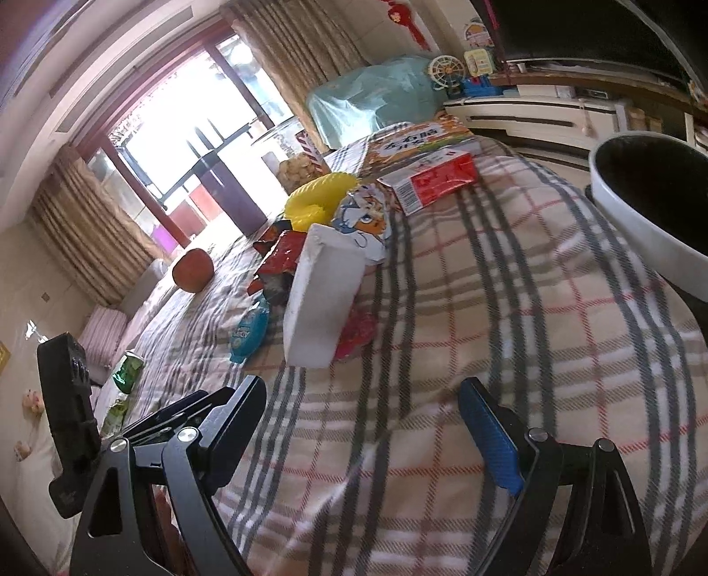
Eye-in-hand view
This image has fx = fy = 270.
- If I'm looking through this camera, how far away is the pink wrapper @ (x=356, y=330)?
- Approximately 0.171 m.
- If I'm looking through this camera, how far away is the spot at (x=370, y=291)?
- Approximately 0.204 m.
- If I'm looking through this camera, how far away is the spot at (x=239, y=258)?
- Approximately 0.451 m.
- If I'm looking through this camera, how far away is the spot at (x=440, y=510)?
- Approximately 0.090 m.
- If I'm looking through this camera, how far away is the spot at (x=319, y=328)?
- Approximately 0.154 m.
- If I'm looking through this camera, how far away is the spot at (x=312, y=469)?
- Approximately 0.134 m.
